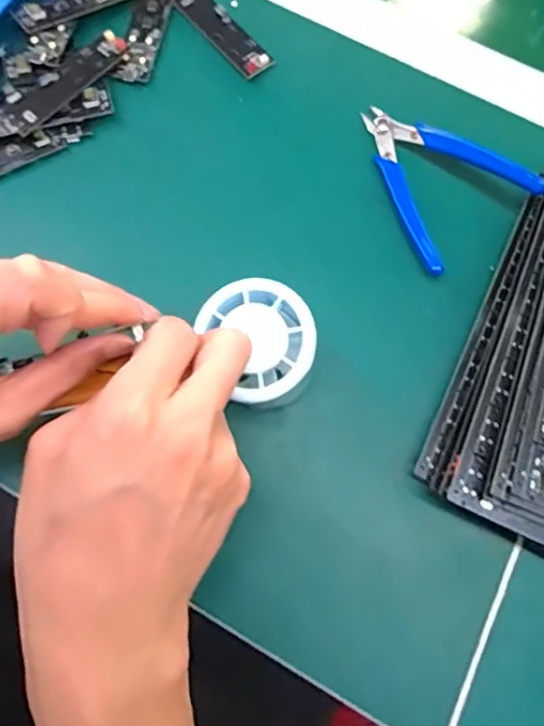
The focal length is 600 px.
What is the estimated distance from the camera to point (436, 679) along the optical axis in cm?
30.5

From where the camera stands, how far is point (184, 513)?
0.232m

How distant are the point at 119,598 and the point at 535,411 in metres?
0.187

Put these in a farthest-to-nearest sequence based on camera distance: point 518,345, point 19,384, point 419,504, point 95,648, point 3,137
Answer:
point 3,137 → point 419,504 → point 518,345 → point 19,384 → point 95,648

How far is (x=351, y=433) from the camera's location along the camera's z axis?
0.339 meters

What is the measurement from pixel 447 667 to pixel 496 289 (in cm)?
19.1

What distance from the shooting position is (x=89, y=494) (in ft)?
0.722

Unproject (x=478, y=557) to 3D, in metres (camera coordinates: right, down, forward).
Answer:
(0.106, 0.096, 0.317)

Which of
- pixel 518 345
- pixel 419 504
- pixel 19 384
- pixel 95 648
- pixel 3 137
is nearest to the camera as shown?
pixel 95 648

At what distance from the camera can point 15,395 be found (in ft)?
0.839

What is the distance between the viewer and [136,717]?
9.15 inches

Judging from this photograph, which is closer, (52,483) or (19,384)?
(52,483)

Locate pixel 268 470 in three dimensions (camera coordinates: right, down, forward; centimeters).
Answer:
(-0.1, 5.4, 33.1)

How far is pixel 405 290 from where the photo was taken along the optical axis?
1.184ft

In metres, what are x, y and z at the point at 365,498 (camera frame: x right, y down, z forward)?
(0.050, 0.069, 0.327)

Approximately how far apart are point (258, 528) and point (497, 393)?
139mm

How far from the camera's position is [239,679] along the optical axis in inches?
16.06

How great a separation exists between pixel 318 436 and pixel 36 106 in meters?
0.263

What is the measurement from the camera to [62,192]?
0.379m

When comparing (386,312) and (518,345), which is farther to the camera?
(386,312)

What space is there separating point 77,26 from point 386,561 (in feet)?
1.233

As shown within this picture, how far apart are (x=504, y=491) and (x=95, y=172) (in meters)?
0.301

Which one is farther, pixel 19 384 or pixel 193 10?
pixel 193 10
